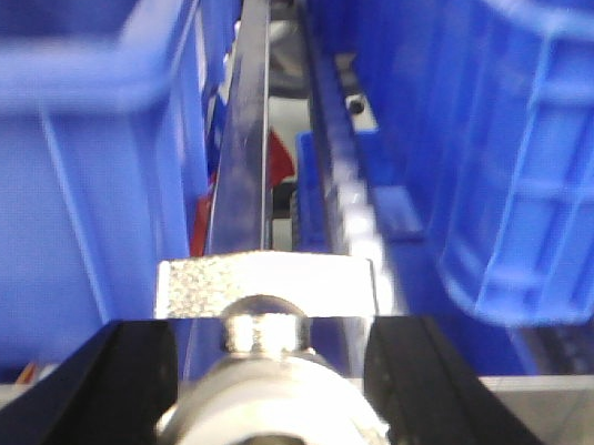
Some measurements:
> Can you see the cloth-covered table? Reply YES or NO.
NO
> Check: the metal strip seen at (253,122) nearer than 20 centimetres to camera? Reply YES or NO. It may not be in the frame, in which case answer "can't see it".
NO
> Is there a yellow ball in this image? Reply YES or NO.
NO
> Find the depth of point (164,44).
19 centimetres
